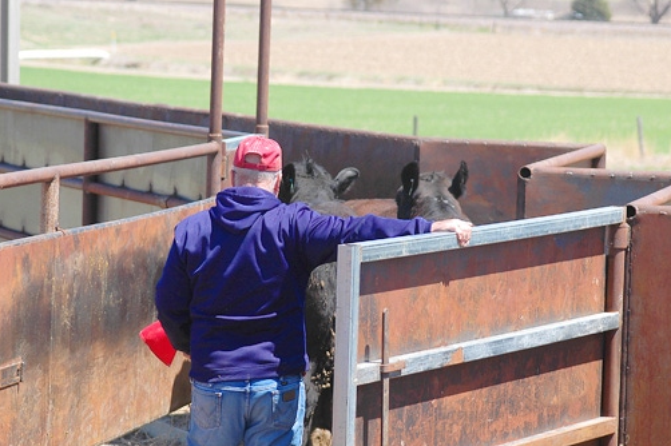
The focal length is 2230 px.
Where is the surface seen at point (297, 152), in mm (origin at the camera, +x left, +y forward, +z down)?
(316, 18515, -582)

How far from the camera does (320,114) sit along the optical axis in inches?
3037

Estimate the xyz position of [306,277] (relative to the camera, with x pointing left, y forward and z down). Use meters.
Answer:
(0.11, 8.38, 0.20)

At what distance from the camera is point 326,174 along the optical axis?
15.6 meters

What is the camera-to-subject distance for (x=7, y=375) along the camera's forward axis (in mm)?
8964

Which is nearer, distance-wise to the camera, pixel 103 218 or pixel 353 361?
pixel 353 361

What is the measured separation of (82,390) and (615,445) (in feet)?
8.64

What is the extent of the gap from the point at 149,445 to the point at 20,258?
5.06 meters

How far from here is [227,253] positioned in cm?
807

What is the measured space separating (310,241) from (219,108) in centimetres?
500

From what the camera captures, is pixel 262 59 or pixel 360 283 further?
pixel 262 59

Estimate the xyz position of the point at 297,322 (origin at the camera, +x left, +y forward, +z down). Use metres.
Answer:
(0.14, 8.33, 0.37)

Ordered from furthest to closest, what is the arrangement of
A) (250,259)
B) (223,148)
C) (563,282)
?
1. (223,148)
2. (563,282)
3. (250,259)

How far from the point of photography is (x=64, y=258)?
374 inches

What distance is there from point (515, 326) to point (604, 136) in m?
50.8

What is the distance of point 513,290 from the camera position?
9413 mm

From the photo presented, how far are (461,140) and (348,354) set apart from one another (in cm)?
953

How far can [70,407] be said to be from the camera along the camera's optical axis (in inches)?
383

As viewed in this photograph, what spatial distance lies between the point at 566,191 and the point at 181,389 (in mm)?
3121

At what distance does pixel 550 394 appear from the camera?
993cm

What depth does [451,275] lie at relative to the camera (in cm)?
888

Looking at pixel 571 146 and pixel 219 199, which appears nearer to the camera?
pixel 219 199

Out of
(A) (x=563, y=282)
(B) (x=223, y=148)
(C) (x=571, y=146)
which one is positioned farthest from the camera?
(C) (x=571, y=146)
